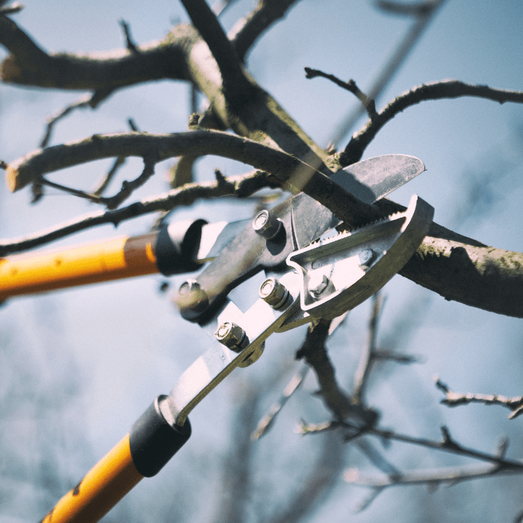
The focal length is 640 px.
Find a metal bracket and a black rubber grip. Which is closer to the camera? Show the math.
Metal bracket: pixel (356, 262), depth ≈ 34.9 cm
Black rubber grip: pixel (155, 439), depth ≈ 39.7 cm
Compare the depths: 34.9 < 39.7
Answer: metal bracket
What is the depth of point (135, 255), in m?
0.47
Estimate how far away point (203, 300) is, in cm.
43.8
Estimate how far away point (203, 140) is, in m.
0.31
